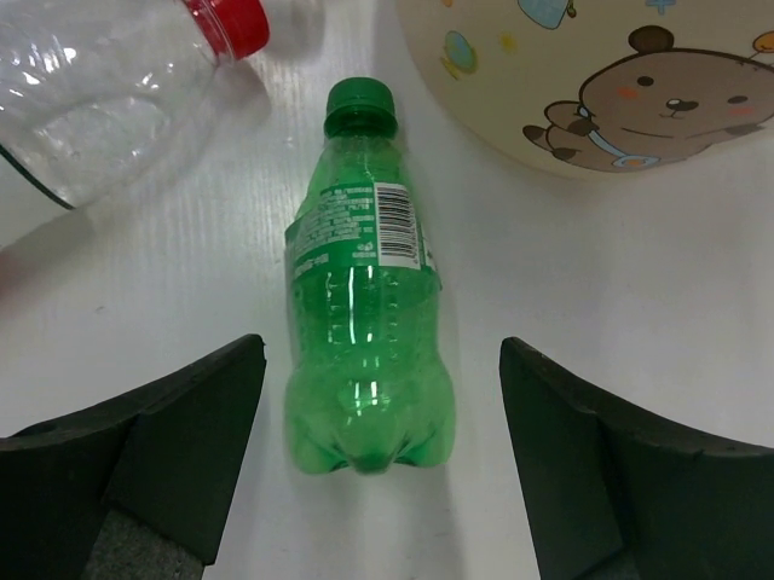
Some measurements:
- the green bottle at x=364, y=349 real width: 57 mm
